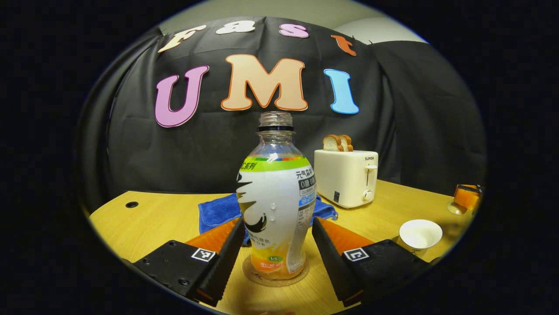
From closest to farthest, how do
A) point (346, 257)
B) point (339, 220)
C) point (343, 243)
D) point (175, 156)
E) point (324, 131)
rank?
point (346, 257)
point (343, 243)
point (339, 220)
point (175, 156)
point (324, 131)

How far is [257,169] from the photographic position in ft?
0.28

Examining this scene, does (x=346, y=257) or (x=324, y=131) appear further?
(x=324, y=131)

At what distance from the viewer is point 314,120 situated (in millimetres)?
576

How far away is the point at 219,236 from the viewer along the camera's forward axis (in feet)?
0.29

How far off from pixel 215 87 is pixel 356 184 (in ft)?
1.99

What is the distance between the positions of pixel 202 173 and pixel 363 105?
885 millimetres

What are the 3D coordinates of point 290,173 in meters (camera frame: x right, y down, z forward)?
(0.007, 0.010, 0.085)

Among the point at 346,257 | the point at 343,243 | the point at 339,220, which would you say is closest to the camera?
the point at 346,257

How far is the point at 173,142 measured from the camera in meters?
0.44

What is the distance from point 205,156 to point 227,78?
1.213 feet

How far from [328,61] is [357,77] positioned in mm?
213

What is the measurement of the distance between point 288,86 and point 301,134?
24.2cm

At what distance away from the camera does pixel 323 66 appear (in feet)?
1.80

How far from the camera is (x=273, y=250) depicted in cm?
9.1

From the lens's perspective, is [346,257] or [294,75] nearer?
[346,257]

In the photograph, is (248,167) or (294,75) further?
(294,75)

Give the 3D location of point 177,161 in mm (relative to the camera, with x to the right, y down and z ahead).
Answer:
(-414, 9, 456)

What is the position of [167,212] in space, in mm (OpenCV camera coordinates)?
(-309, 165, 265)

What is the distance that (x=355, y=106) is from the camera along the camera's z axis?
24.47 inches

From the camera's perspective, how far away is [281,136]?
0.322 feet

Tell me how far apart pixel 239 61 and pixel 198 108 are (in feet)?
0.97

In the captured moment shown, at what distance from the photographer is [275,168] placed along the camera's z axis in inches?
3.32
